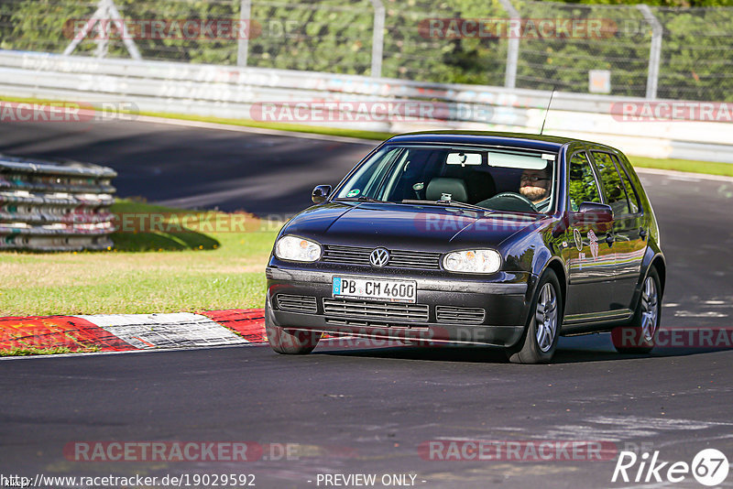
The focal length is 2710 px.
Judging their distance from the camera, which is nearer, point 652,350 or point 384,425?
point 384,425

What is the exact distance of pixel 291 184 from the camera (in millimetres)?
44969

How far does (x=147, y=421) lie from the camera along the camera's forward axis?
13164 mm

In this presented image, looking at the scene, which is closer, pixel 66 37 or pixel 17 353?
pixel 17 353

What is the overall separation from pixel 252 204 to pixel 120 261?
9589 millimetres

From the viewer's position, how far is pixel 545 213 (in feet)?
62.3

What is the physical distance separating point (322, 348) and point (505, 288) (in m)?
2.77

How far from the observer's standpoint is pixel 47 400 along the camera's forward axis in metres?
14.1

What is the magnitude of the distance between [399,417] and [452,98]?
44.1 metres

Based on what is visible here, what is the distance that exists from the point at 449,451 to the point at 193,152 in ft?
128

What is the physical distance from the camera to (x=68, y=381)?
50.8ft

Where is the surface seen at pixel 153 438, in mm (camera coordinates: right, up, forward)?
(-974, -886, 12383)

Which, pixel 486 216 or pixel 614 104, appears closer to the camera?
pixel 486 216

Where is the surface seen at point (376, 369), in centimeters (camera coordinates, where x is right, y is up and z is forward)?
(6, -80, 1741)

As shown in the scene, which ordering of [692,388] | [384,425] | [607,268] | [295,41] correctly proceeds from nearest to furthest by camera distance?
1. [384,425]
2. [692,388]
3. [607,268]
4. [295,41]

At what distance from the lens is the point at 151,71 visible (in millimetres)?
61344

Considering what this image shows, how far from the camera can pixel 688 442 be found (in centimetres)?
1332

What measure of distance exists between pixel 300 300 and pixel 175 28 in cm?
4501

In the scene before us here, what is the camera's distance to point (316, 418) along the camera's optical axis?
13695mm

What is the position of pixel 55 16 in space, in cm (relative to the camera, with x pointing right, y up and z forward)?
(-730, 536, 6353)

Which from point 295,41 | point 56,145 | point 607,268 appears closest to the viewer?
point 607,268

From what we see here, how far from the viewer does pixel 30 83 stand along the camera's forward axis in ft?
205

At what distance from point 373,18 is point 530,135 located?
126 ft
